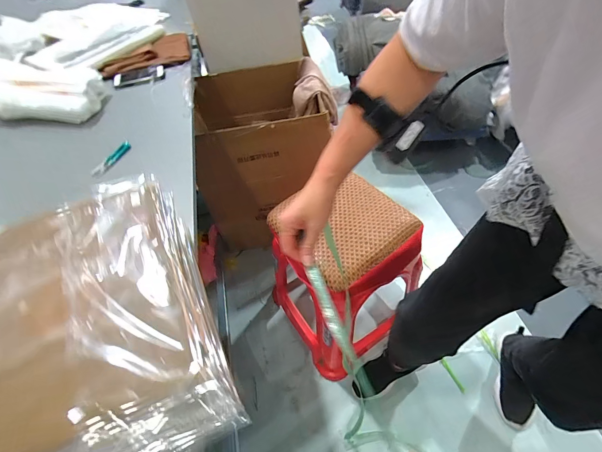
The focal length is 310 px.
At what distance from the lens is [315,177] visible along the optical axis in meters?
0.428

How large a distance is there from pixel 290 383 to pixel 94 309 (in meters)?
0.832

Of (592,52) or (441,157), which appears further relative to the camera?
(441,157)

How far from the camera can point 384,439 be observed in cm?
90.9

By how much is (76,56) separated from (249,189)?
0.594 m

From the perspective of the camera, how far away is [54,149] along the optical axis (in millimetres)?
711

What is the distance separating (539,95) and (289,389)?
39.48 inches

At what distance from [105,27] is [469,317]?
140.9cm

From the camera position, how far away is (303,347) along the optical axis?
1066 millimetres

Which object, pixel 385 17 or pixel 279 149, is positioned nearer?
pixel 279 149

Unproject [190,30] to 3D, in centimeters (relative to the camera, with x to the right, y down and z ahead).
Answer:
(-36.2, -63.9, 102.0)

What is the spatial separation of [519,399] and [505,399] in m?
0.035

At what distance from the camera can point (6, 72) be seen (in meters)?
0.732

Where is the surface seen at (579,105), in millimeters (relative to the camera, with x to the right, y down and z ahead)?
(191, -83, 214)

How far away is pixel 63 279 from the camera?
33.0 cm

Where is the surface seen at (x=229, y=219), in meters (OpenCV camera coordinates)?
(-0.263, -0.023, 1.139)

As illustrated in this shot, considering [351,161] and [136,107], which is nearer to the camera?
[351,161]

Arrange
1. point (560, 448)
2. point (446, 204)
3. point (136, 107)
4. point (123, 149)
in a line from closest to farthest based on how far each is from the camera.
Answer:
point (123, 149), point (136, 107), point (560, 448), point (446, 204)

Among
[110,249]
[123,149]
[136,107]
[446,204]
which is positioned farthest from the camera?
[446,204]

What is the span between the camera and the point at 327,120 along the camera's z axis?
929 mm

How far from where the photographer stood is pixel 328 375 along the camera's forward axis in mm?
1008

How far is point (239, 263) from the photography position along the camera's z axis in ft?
4.155

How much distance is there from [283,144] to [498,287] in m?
0.682
